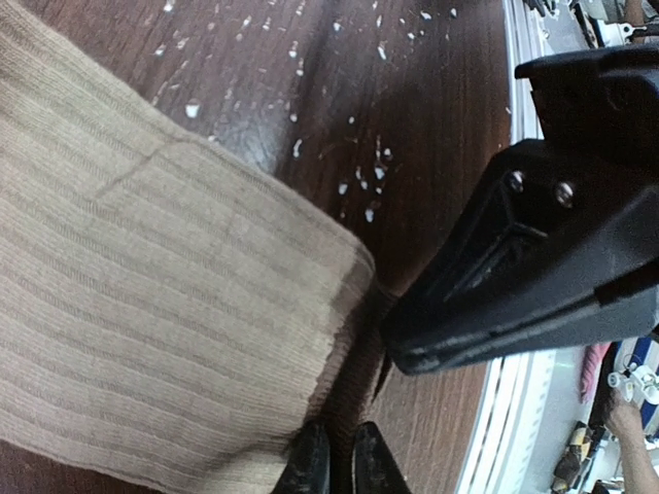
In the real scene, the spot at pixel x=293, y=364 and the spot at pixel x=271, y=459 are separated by 29 mm, point to point.
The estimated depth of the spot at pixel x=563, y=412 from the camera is 305 mm.
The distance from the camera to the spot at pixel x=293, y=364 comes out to 88 mm.
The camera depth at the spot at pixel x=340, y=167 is 100 mm.
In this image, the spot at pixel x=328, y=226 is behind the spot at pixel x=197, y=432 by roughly 22 mm.
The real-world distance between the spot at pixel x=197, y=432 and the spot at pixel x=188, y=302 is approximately 33 mm.
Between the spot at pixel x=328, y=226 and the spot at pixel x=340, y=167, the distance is 20 mm.
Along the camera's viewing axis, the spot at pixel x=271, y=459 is 84 mm out.
